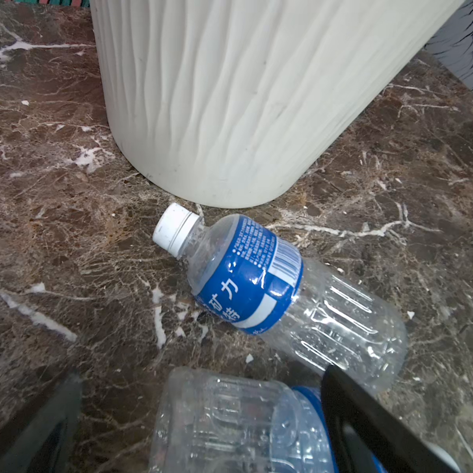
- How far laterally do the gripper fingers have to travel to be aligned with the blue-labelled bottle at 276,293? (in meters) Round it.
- It comes to 0.04 m to the right.
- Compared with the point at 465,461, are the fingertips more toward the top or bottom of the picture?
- The fingertips are closer to the top edge than the point at 465,461.
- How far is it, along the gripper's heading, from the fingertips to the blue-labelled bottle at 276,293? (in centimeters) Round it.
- Estimated 6 cm.
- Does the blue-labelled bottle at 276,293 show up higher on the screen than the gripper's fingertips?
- Yes.
